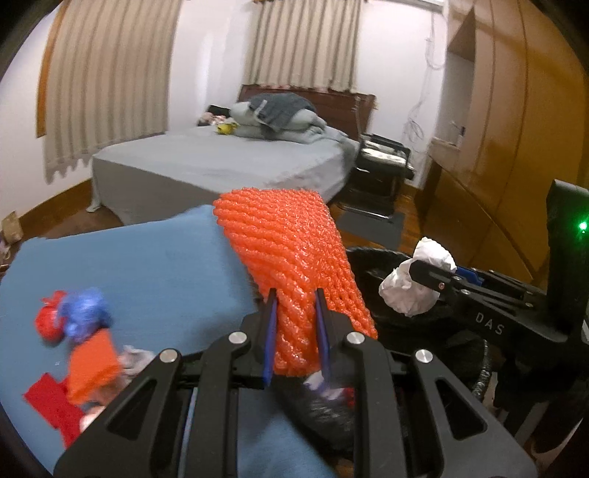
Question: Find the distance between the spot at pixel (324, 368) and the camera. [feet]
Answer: 0.2

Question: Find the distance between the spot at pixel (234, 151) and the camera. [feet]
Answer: 3.9

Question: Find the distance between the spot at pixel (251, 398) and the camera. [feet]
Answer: 0.6

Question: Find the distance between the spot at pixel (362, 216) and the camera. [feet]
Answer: 5.7

